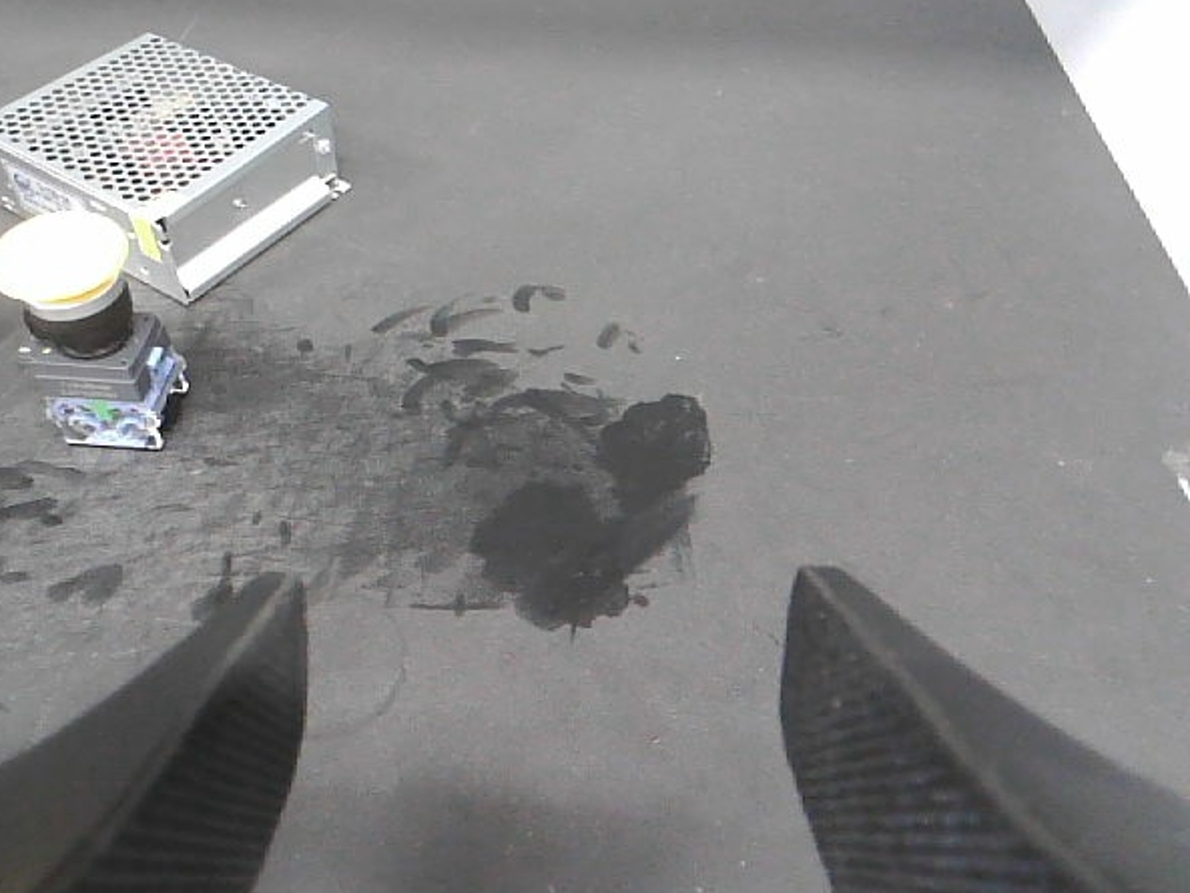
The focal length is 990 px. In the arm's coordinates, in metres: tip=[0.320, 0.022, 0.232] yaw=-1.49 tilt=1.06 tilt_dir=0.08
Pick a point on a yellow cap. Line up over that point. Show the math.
Yellow cap: pixel (59, 257)
Going straight down, the gripper lands: below the picture
Offset right in the picture ≈ -0.141 m
Offset up in the picture ≈ 0.166 m
Picture right, in the arm's axes = (cos(yaw), sin(yaw)) = (cos(-1.49), sin(-1.49)) = (0.081, -0.997)
Picture up, in the arm's axes = (-sin(yaw), cos(yaw)) = (0.997, 0.081)
Move = offset right · picture right + offset up · picture up = -0.141 · (0.081, -0.997) + 0.166 · (0.997, 0.081) = (0.154, 0.154) m
New position = tip + move = (0.320, 0.022) + (0.154, 0.154) = (0.474, 0.176) m
Distance to move = √(0.154² + 0.154²) = 0.218 m
Lined up already (within 0.02 m)? 0.218 ≥ 0.02, so no
